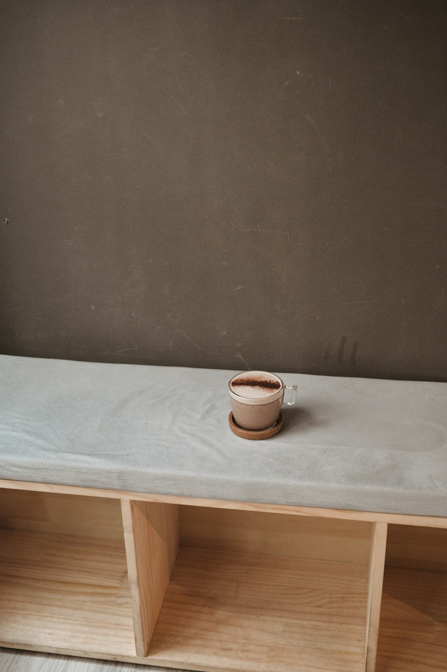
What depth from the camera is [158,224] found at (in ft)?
4.80

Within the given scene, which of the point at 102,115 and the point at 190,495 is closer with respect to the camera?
the point at 190,495

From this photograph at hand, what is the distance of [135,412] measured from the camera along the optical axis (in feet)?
4.38

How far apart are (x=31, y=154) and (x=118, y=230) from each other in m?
0.32

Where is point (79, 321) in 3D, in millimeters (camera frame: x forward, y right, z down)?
(1602, -443, -45)

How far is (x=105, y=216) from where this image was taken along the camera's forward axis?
1.48 meters

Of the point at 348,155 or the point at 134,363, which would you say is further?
the point at 134,363

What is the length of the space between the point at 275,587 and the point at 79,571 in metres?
0.61

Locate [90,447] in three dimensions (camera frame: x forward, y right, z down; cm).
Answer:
(120, -31, 26)

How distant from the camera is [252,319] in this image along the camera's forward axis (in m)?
1.51

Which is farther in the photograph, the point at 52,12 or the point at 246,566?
the point at 246,566

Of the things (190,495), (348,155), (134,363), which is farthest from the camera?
(134,363)

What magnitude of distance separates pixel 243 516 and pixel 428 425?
2.23 feet

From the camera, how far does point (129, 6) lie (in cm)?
132

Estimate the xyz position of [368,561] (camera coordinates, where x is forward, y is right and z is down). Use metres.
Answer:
(1.62, 0.45, 0.70)

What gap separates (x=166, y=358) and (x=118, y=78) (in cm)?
79

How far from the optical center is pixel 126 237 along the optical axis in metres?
1.49

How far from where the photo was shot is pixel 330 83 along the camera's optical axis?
129 cm

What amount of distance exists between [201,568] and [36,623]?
1.61ft

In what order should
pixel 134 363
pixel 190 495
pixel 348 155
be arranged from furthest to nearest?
pixel 134 363, pixel 348 155, pixel 190 495

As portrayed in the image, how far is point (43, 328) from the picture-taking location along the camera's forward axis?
1631 mm

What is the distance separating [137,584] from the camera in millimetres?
1257

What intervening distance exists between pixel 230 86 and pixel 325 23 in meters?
0.27
